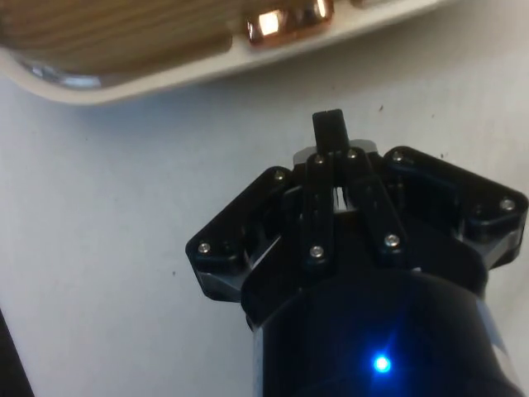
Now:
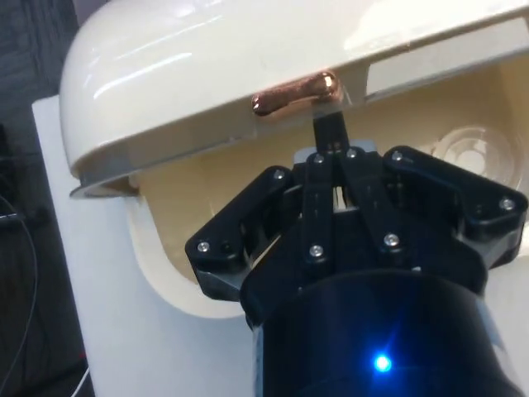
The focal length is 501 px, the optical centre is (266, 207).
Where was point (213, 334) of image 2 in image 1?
[115, 162]
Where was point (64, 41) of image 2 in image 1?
out of view
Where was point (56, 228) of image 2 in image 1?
out of view
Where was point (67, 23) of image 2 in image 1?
out of view
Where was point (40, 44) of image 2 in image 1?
out of view
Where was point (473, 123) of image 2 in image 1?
out of view
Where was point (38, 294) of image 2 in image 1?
out of view
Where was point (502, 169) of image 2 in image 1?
out of view
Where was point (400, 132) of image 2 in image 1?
out of view
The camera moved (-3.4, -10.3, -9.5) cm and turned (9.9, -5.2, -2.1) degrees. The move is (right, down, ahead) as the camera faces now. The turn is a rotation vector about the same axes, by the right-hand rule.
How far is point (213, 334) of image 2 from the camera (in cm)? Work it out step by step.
Same point in image 1: (115, 162)
Lens distortion: small
Corrected for the turn = (115, 162) rotated by (-9.9, 5.2, 2.1) degrees = (164, 244)
Disparity in y = 244 - 334 = -90 px
Pixels from centre = 244 - 207 = 37 px
Depth = (focal length · move down - pixels from centre · move ahead) / disparity = (501 · (-10.3) - 37 · (-9.5)) / (-90) = (-5160.3 - (-351.5)) / (-90) = -4808.8 / (-90) = 53.4 cm
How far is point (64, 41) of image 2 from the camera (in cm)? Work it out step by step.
Same point in image 1: out of view, so can't triangulate
Depth by eye ≈ 148.1 cm
